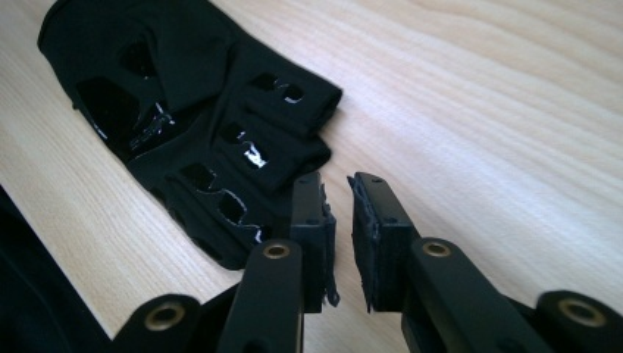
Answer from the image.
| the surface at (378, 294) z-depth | 76 mm |
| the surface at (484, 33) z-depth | 161 mm |
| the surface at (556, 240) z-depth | 124 mm |
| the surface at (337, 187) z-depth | 147 mm |
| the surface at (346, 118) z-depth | 159 mm |
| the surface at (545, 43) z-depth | 153 mm |
